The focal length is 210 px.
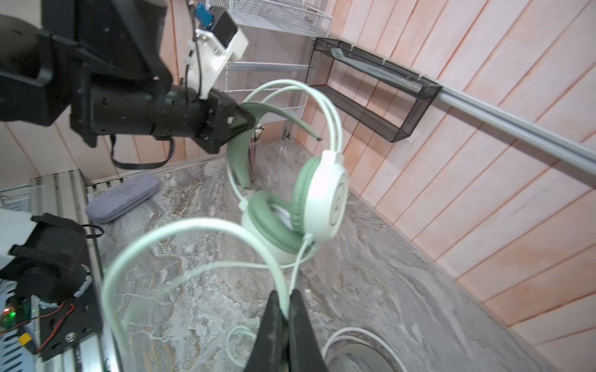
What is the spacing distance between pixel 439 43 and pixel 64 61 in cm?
70.1

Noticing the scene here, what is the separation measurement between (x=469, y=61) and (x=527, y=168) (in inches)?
10.13

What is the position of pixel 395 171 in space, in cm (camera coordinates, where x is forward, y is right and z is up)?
(67.1, 36.2, 3.1)

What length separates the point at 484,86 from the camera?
0.475 metres

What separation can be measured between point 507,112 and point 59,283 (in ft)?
2.913

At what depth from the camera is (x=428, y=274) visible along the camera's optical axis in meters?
0.577

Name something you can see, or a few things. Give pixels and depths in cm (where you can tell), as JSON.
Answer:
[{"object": "worktop", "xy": [403, 290], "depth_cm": 52.7}, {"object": "mint green headset", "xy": [322, 199], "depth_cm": 22.9}, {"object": "mint cable", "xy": [297, 267]}]

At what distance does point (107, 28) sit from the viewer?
0.527ft

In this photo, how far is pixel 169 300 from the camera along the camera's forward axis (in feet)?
1.312

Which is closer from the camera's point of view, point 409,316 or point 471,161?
point 409,316

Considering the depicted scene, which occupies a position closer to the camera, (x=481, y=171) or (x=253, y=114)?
(x=253, y=114)

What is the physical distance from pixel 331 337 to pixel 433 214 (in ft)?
1.481

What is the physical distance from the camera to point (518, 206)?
0.483 meters

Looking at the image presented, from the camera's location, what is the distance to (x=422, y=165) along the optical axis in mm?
609

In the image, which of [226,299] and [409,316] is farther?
[409,316]

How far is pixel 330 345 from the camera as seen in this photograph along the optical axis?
0.407m

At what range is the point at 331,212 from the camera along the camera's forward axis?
0.236 m

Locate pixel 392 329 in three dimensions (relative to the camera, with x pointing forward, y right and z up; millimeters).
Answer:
(455, 240, -302)
